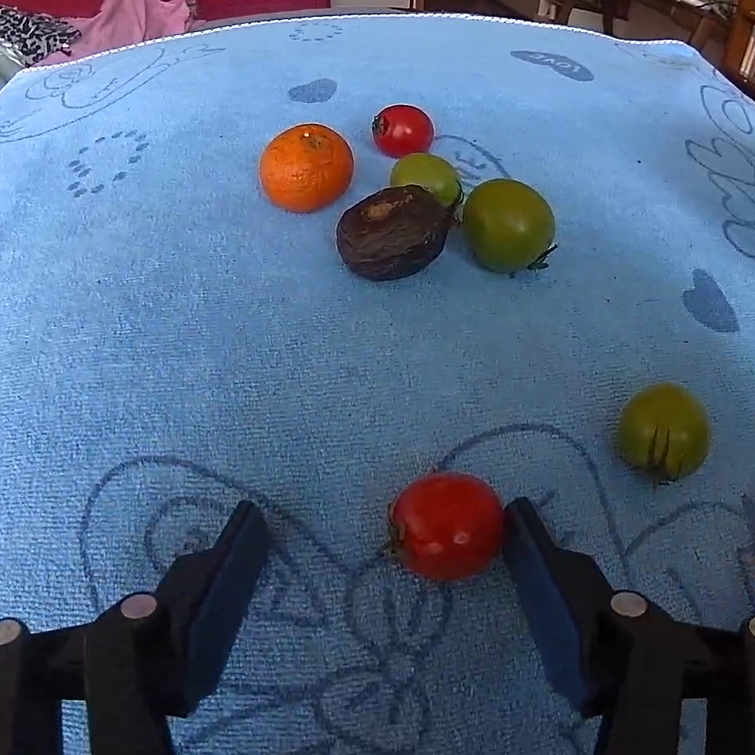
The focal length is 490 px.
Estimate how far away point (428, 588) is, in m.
0.119
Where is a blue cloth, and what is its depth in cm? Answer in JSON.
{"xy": [84, 343], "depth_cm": 15.1}
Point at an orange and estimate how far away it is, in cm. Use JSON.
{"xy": [306, 163], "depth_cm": 17.6}
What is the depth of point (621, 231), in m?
0.204
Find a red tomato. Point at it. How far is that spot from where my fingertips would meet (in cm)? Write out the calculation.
Where the fingertips would meet: pixel (382, 510), depth ≈ 13.1 cm
Red tomato: pixel (448, 519), depth ≈ 10.8 cm
Ahead = object depth - fingertip depth = 10.8 - 13.1 = -2.3 cm
Right of the fingertips ≈ 1.5 cm
Down from the fingertips ≈ -0.4 cm
Distance = sqrt(ahead^2 + right^2 + down^2) = sqrt((-2.3)^2 + 1.5^2 + (-0.4)^2) = 2.8 cm
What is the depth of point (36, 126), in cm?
24.9
